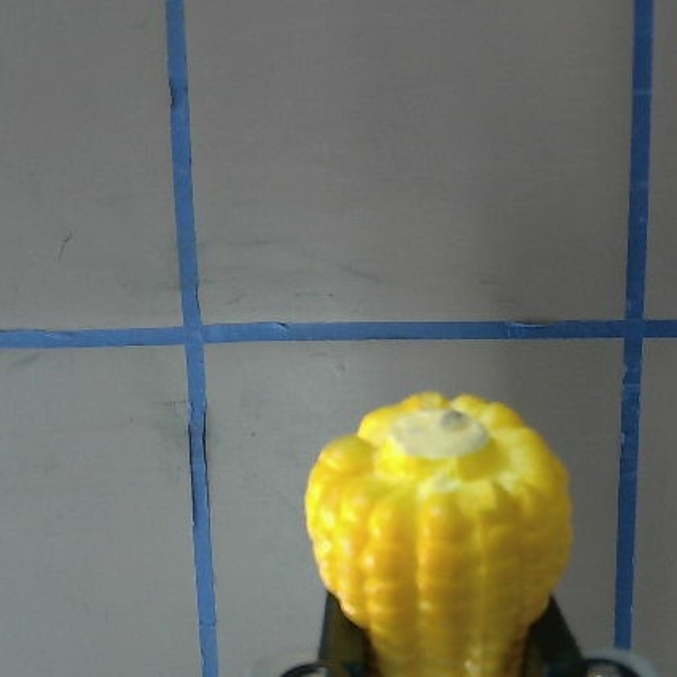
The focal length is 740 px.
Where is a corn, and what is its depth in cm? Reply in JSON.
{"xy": [438, 510], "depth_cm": 12.1}
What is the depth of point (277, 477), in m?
0.415
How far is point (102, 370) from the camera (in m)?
0.413
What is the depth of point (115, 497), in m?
0.424
